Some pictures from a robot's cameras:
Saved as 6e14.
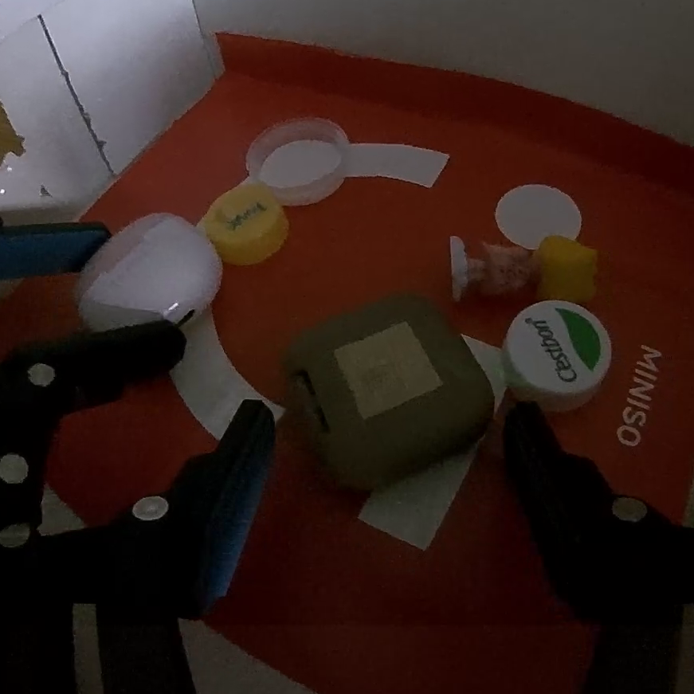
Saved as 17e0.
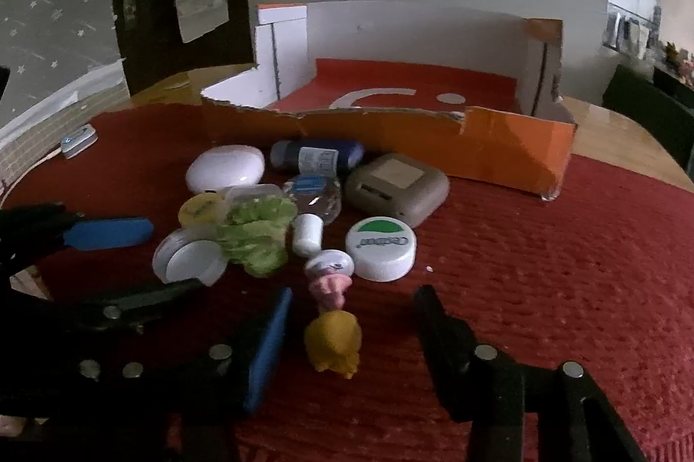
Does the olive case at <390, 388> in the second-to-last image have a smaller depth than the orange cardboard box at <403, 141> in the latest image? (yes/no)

yes

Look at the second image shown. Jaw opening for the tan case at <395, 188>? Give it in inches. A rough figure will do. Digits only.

2

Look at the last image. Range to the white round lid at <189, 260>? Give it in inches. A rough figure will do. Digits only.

5

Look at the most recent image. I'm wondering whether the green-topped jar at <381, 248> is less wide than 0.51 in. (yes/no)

no

